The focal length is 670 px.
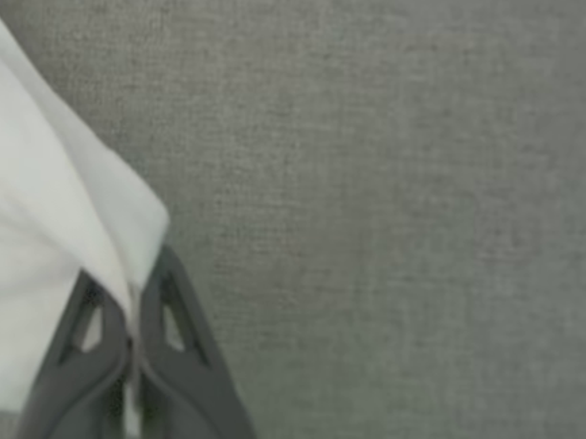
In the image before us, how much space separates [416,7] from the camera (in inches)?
7.11

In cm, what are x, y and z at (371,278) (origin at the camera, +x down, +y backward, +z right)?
(1.4, -16.5, 1.7)

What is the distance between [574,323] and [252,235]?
0.079 m

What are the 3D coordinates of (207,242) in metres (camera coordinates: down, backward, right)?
(0.005, -0.156, -0.020)

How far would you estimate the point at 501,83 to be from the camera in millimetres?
182

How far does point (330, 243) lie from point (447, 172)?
0.034 m

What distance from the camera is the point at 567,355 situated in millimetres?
174

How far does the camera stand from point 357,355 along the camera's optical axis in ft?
0.531

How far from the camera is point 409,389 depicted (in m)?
0.163

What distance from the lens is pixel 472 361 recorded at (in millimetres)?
168

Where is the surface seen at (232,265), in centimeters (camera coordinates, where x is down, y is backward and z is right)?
(1.1, -15.7, -1.4)

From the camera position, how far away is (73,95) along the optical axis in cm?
15.3

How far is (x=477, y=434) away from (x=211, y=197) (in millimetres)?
82

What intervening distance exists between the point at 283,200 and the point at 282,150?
0.48 inches

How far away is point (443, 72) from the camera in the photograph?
0.586 ft

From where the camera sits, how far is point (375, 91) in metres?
0.173

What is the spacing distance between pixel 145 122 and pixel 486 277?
89mm

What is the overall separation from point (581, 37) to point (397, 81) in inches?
2.03
